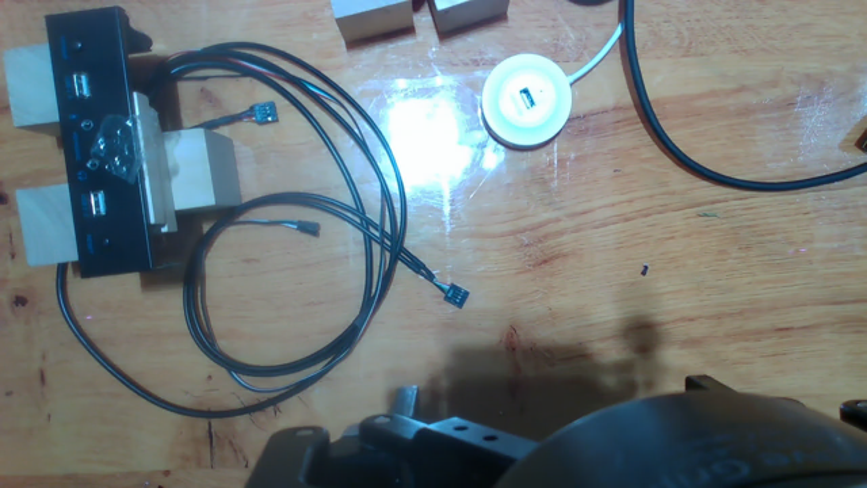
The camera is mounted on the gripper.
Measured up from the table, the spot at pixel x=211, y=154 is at 4.1 cm.
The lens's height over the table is 42.6 cm.
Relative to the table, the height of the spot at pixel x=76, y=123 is 8.3 cm.
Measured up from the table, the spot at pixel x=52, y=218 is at 5.3 cm.
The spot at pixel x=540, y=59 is 1.7 cm above the table.
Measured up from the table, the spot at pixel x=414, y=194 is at 0.0 cm.
